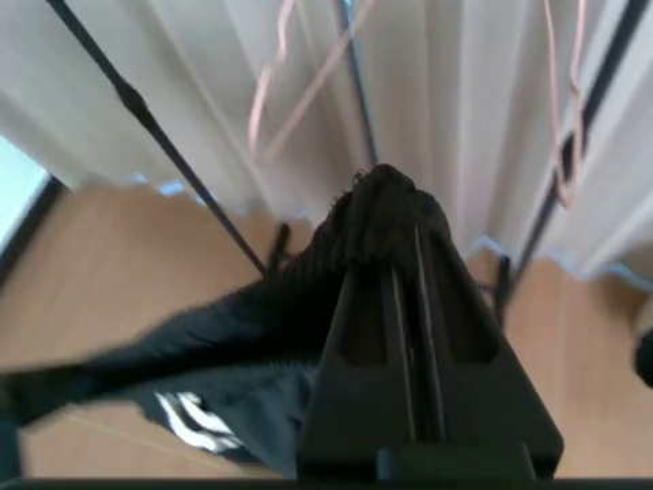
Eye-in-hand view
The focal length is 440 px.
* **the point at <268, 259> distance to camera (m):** 1.56
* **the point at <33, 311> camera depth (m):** 1.68
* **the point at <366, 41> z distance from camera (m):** 0.75
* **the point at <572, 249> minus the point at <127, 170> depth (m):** -0.49
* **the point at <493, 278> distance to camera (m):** 1.36
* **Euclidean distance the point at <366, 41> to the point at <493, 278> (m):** 0.89
